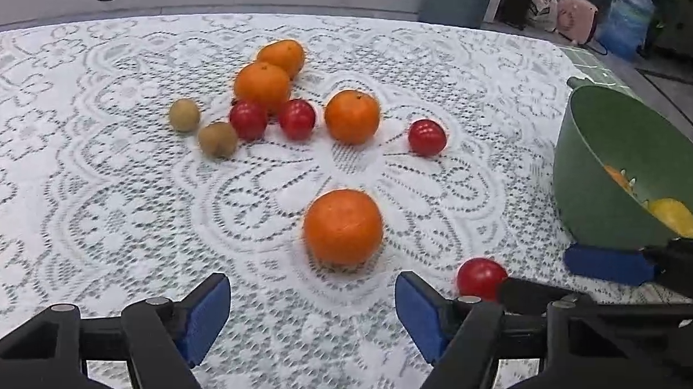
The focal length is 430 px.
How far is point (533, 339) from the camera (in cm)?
8.6
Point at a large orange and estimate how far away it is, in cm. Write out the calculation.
Pixel: (343, 226)
Opposite edges: (303, 227), (382, 227)
Span in the image = 382 − 303 = 79 px
Real span ≈ 4.7 cm
Distance from the camera = focal length × real span ÷ span in the image = 430 × 4.7 ÷ 79 = 25.6 cm
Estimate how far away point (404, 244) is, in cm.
28.6
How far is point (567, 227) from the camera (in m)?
0.308
